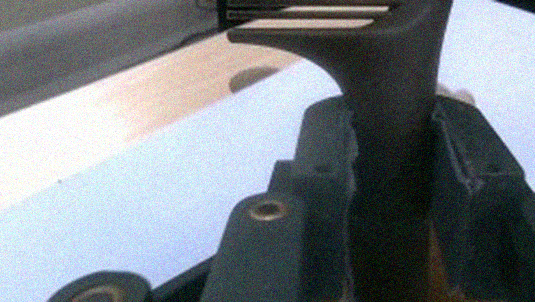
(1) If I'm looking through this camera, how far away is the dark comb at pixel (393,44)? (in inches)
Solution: 3.0 inches
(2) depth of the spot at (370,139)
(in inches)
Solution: 3.3 inches
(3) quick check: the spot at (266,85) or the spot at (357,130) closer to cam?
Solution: the spot at (357,130)
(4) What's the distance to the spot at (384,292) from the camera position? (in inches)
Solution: 3.5 inches
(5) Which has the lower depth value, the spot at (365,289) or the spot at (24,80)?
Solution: the spot at (365,289)
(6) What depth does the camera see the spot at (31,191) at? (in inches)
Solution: 10.3 inches
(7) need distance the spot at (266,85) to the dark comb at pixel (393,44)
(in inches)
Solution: 9.0 inches
